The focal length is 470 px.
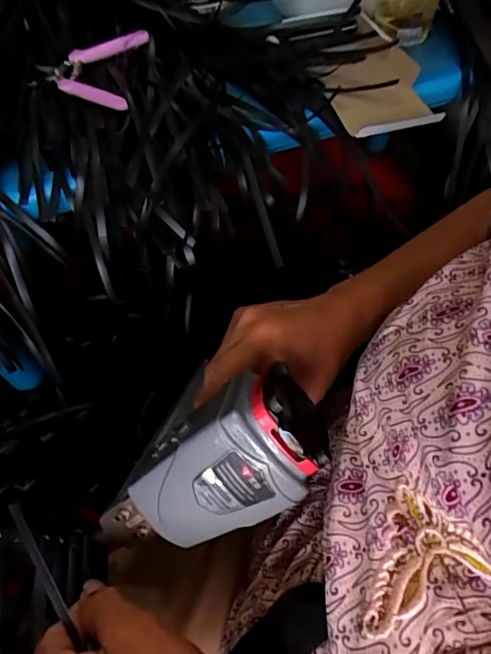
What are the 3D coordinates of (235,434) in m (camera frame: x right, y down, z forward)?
(-0.005, 0.051, 0.221)

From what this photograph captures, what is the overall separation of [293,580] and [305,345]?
0.14 meters

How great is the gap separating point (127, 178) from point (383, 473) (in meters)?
0.39

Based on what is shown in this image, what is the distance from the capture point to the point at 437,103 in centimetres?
56.6

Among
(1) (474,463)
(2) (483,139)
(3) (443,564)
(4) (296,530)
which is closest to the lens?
(1) (474,463)

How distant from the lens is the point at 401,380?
0.20m

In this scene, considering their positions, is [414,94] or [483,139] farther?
[483,139]

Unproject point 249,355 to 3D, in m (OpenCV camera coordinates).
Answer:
(0.003, 0.018, 0.293)

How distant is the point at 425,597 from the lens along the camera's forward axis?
0.571ft

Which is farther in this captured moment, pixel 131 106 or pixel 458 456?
pixel 131 106

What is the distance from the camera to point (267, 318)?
0.992 ft

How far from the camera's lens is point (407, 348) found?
0.21m

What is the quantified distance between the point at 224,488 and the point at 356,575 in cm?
7.1

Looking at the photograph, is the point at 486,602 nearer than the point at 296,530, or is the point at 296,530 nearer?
the point at 486,602

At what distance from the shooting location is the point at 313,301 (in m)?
0.34

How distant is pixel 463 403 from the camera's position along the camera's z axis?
0.17 metres

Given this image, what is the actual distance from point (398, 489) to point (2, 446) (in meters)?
0.81

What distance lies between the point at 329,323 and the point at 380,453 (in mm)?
122

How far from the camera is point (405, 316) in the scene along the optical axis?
0.734 feet

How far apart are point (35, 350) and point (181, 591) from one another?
29.0cm

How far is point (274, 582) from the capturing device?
0.26 m

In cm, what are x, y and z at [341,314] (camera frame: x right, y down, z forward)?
(6.7, -0.9, 32.4)

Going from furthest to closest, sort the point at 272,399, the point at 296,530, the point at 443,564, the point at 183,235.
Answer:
the point at 183,235 → the point at 296,530 → the point at 272,399 → the point at 443,564
